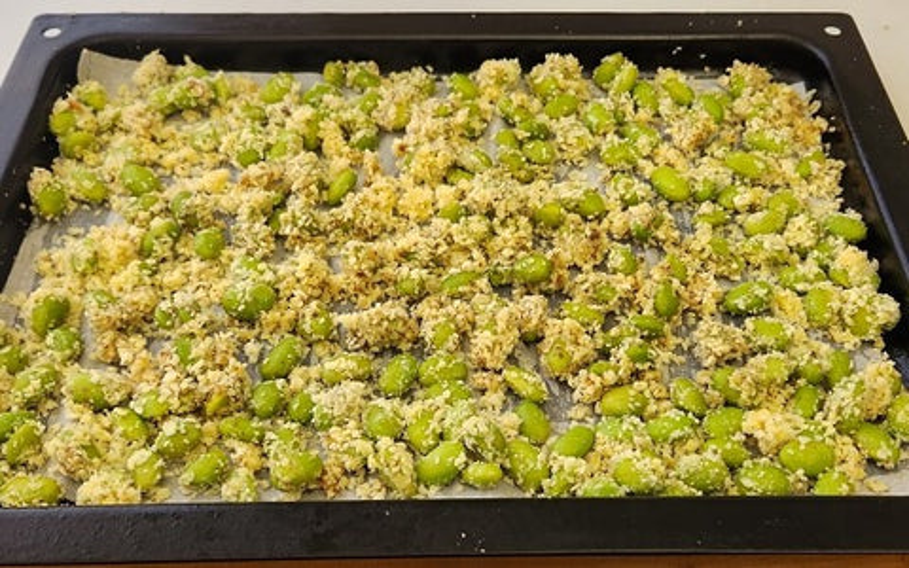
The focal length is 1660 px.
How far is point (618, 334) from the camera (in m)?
0.577
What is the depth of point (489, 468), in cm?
53.6
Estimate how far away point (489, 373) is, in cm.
57.1
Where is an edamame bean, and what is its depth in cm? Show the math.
Location: (807, 457)
Edges: (781, 455), (836, 459)
Span in pixels = sqrt((836 - 781)^2 + (459 - 455)^2) = 55 px
Actual span: about 1.8 cm
Distance = focal length * actual span / span in pixels = 1660 * 1.8 / 55 = 54.3 cm
